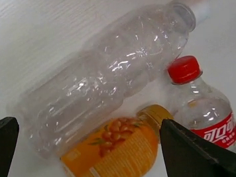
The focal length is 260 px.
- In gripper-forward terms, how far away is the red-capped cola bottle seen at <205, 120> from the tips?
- 5.9 cm
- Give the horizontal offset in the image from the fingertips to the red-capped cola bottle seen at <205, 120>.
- 10.9 cm right
